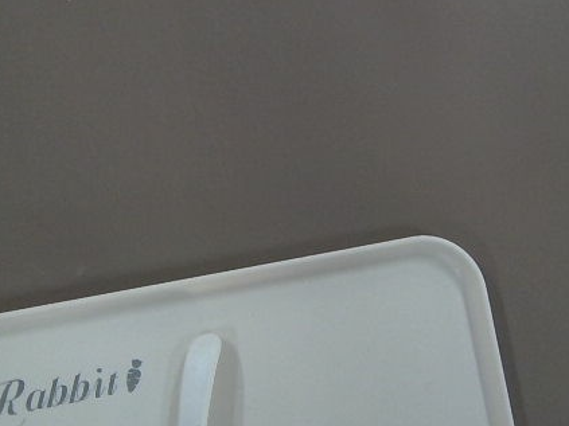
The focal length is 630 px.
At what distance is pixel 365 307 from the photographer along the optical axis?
0.34 m

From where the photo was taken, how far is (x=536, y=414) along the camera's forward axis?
33.8 centimetres

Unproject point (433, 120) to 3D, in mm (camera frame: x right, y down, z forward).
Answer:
(85, -53, 356)

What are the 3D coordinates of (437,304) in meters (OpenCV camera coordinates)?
(0.085, 0.051, 0.340)

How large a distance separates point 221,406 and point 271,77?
182 millimetres

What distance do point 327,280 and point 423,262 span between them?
5.4 centimetres

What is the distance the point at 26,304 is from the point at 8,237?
0.121 ft

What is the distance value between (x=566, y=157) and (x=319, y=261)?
0.16 meters

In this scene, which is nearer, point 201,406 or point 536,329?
point 201,406

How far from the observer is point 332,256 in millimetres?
340

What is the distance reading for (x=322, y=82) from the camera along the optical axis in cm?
35.6

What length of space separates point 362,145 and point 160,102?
0.11 meters

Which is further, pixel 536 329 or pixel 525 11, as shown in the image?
pixel 525 11

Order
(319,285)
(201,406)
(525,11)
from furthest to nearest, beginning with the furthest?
1. (525,11)
2. (319,285)
3. (201,406)

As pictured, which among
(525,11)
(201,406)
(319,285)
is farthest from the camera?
(525,11)

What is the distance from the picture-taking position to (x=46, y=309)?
13.01 inches

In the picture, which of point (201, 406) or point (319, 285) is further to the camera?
point (319, 285)

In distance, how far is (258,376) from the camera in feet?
1.09

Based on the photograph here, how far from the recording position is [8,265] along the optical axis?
33.7cm

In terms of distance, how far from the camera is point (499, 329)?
343mm

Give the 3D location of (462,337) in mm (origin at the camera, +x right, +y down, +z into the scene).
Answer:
(98, 69, 338)

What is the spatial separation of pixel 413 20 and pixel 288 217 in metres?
0.14

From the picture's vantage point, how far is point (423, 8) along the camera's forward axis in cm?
36.4
